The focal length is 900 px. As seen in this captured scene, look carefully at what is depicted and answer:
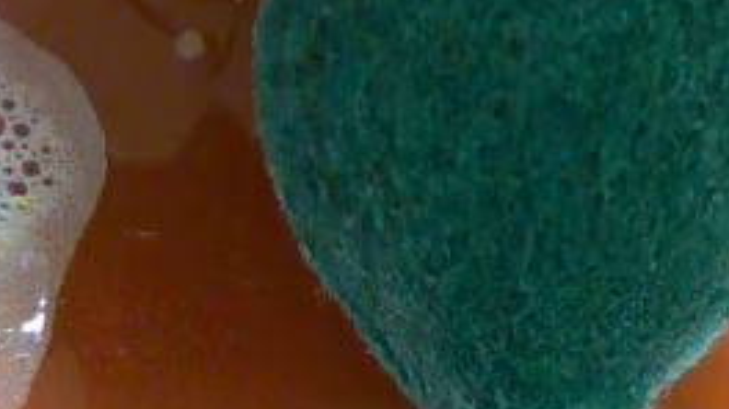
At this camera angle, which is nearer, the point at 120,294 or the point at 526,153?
the point at 526,153

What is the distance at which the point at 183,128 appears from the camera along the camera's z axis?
9.8 cm

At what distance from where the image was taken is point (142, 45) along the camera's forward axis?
0.096 m

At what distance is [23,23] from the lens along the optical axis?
0.095 metres

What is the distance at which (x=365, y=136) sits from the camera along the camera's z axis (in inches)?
3.27

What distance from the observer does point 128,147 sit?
0.323ft

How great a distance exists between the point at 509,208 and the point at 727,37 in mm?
25

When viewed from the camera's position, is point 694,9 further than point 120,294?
No

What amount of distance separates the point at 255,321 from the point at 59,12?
0.125ft

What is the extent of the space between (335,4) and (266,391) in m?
0.046

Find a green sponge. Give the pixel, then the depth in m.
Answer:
[586,111], 0.077 m

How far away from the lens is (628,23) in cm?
7.5

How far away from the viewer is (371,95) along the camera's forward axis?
0.270 ft

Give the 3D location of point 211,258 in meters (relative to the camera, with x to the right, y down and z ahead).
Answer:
(-0.016, 0.006, 0.102)

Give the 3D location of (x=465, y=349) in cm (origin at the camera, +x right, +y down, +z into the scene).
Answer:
(0.9, 1.3, 8.2)

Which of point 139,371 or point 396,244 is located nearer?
point 396,244

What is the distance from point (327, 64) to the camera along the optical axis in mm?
83

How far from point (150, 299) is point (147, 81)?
0.078ft
